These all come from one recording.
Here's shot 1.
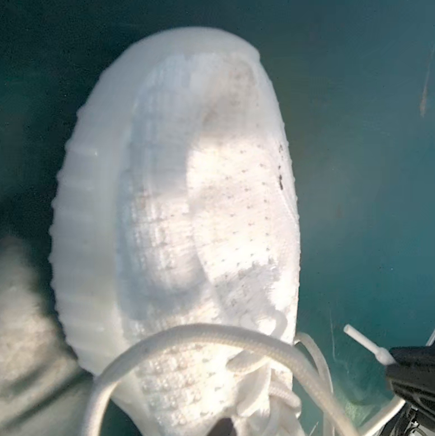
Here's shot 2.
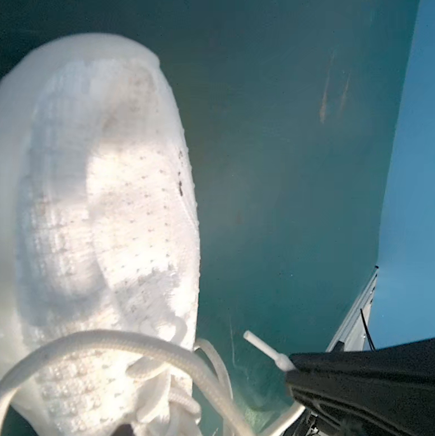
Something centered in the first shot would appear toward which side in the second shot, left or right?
Left.
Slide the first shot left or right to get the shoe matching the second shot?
Left.
